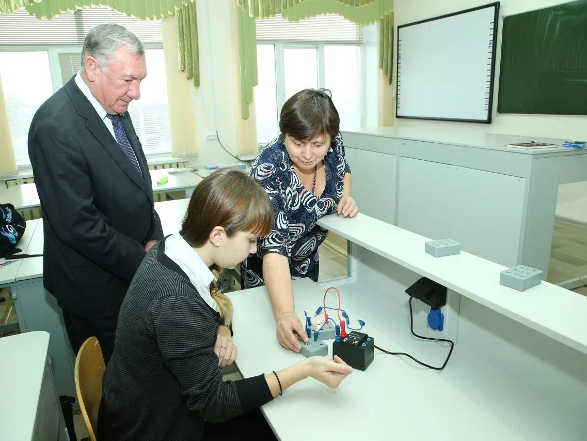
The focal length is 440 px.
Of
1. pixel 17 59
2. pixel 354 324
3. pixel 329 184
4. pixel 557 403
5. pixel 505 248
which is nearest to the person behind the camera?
pixel 557 403

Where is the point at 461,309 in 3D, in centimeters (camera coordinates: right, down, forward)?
(52, 28, 139)

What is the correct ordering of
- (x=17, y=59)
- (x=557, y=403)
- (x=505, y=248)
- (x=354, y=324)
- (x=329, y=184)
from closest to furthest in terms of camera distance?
(x=557, y=403)
(x=354, y=324)
(x=329, y=184)
(x=505, y=248)
(x=17, y=59)

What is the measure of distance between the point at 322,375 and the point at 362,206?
3.31 metres

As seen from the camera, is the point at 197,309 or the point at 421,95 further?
the point at 421,95

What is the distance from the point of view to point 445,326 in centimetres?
141

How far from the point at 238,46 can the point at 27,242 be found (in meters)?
3.58

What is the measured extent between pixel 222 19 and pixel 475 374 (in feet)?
16.3

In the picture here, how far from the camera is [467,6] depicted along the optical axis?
16.8ft

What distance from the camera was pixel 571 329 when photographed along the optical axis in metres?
0.87

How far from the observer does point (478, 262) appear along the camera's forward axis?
1.24m

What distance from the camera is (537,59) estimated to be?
4451 mm

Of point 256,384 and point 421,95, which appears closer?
point 256,384

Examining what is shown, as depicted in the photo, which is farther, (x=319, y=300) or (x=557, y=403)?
(x=319, y=300)

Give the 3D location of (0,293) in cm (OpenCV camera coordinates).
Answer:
(-226, 57, 338)

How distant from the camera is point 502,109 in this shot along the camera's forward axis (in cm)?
490

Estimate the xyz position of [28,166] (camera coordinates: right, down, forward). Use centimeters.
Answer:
(-288, -58, 478)

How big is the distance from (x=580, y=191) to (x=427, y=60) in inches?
95.9

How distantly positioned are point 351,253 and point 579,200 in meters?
3.60

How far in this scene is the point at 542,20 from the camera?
4.33 m

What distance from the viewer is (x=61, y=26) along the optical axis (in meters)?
4.56

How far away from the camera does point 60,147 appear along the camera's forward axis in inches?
52.6

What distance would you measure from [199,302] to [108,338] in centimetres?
87
